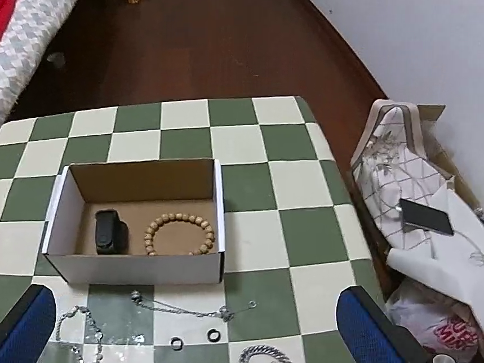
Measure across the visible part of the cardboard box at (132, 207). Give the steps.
Actual size: about 14.0 cm
Edge pixels: (131, 162), (134, 284)
Apparent size = sqrt((134 - 131)^2 + (284 - 162)^2) = 122 px
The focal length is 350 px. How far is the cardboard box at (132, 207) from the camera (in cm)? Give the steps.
Depth = focal length * actual size / apparent size = 350 * 14.0 / 122 = 40.2 cm
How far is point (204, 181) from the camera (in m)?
0.422
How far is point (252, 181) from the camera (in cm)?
46.4
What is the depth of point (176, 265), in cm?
33.9
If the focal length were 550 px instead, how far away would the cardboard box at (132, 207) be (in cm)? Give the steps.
Depth = focal length * actual size / apparent size = 550 * 14.0 / 122 = 63.1 cm
